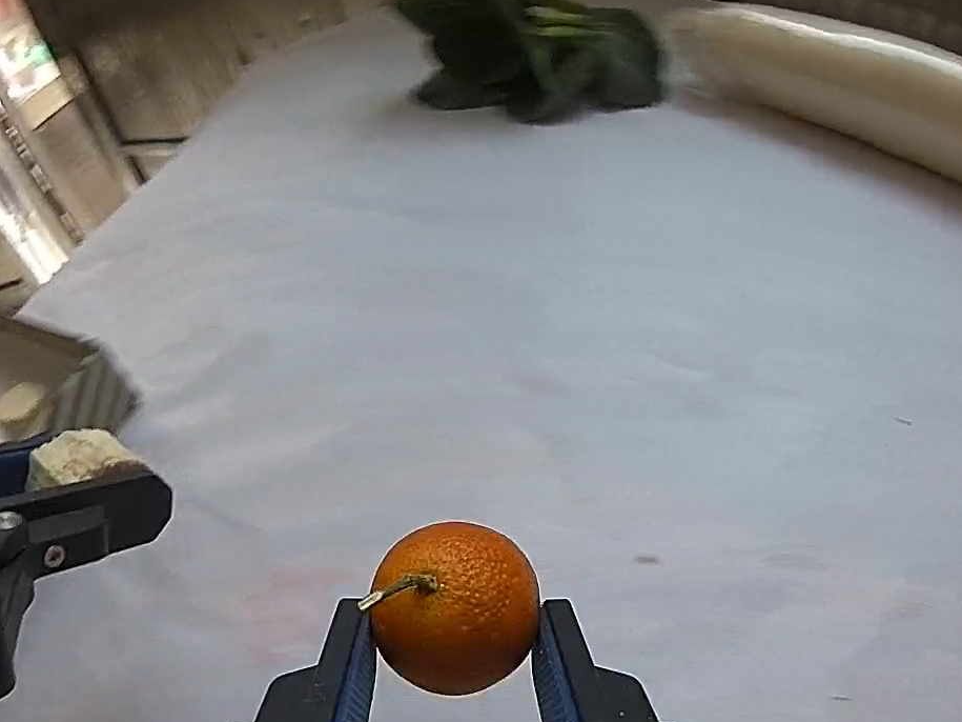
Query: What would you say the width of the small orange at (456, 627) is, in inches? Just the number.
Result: 1.2
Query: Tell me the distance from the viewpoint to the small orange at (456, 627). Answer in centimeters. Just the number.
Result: 10.7
